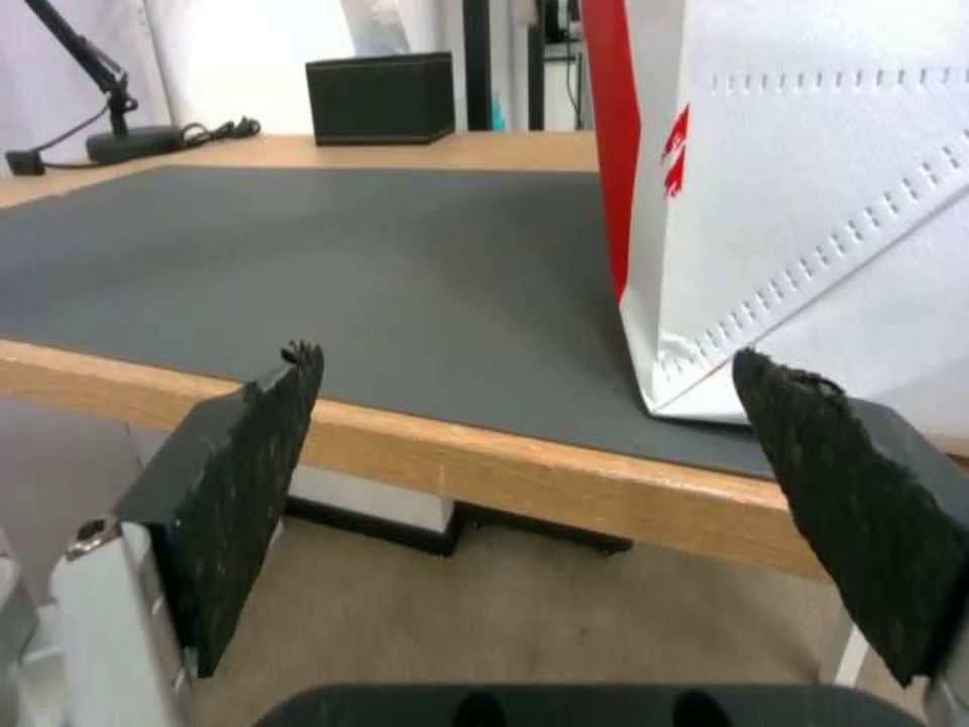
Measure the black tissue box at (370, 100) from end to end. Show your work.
Actual size: about 22.3 cm
Edge pixels: (311, 104), (452, 96)
Size in the image = sqrt((452 - 311)^2 + (104 - 96)^2) = 141 px
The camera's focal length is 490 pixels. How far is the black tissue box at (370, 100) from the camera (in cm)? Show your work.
Depth = focal length * actual size / size in the image = 490 * 22.3 / 141 = 77.5 cm
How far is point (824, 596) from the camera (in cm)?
105.4
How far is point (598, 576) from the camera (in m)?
1.133
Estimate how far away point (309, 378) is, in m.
0.118
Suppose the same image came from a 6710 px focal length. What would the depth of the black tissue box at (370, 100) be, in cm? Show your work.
Depth = focal length * actual size / size in the image = 6710 * 22.3 / 141 = 1061.2 cm
